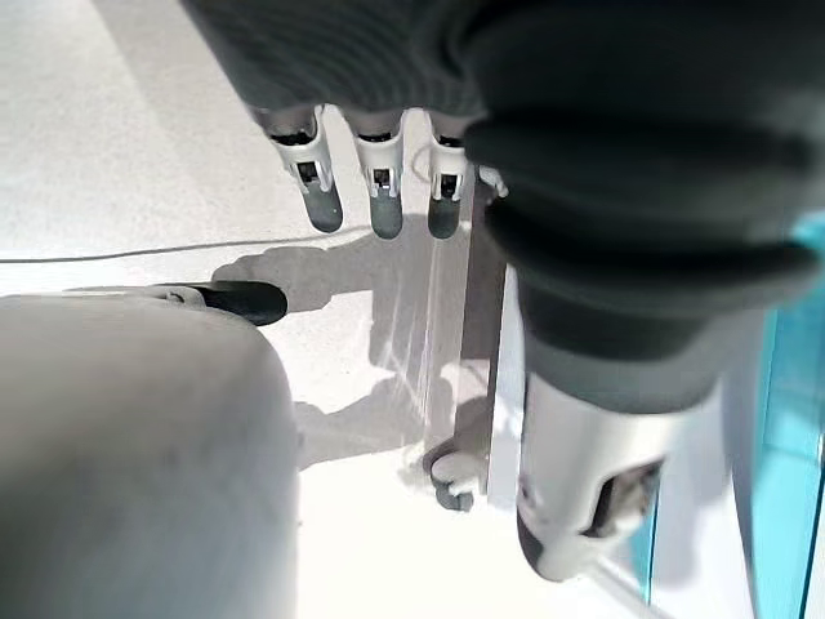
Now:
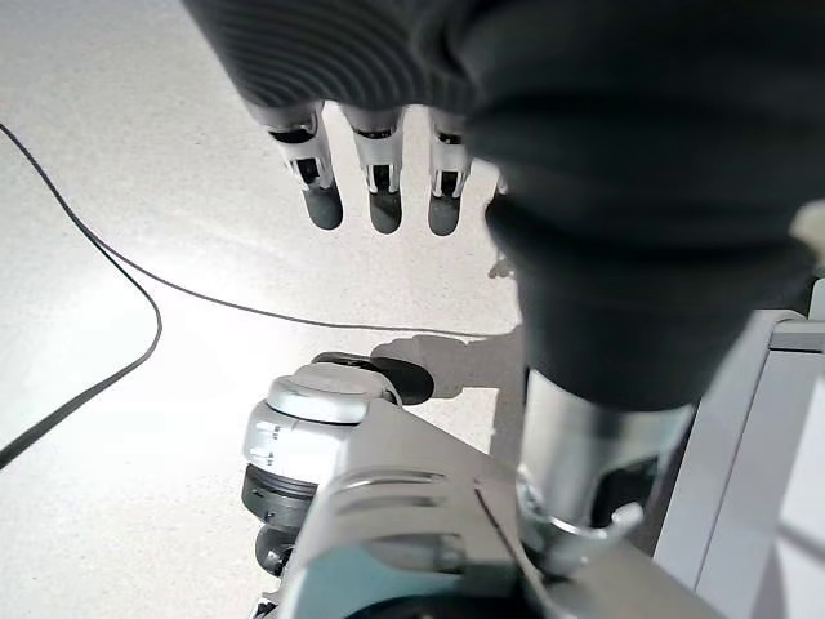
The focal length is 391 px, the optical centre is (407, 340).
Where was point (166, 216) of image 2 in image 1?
out of view
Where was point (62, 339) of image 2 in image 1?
out of view
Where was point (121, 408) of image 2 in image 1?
out of view
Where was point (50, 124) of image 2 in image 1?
out of view
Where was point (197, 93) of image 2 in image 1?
out of view
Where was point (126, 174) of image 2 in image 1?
out of view
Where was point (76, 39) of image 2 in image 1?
out of view
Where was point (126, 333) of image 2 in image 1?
out of view
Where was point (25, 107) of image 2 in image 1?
out of view
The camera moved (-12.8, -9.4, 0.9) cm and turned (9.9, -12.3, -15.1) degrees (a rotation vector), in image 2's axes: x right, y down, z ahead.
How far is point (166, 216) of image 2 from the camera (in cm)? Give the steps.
Match in image 1: out of view, so can't triangulate
Depth: about 57.6 cm
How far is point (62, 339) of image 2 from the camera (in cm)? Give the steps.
Match in image 1: out of view, so can't triangulate
Depth: about 57.0 cm
